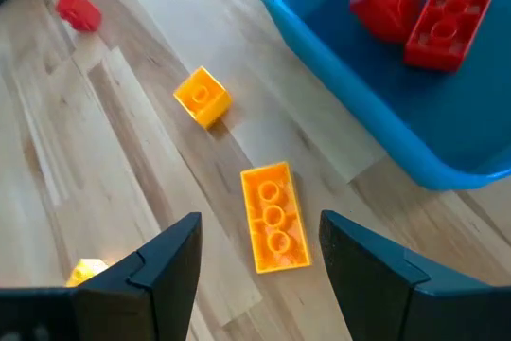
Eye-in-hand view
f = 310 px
Q1. Give me the in-plane correction for aiming the gripper at the small yellow-orange block.
A1. 3.6 cm to the left / 2.6 cm up

Q2. Along the gripper's forward direction, how far do the fingertips have left to the small yellow-orange block?
A2. 15.0 cm

Q3. Along the approach axis only, how far from the fingertips to the orange brick?
A3. 7.0 cm

Q4. The orange brick right of the gripper?
A4. yes

Q5. In the tool frame, what's the up-or-down component of the offset to the orange brick from the tool axis?
A5. 4.4 cm down

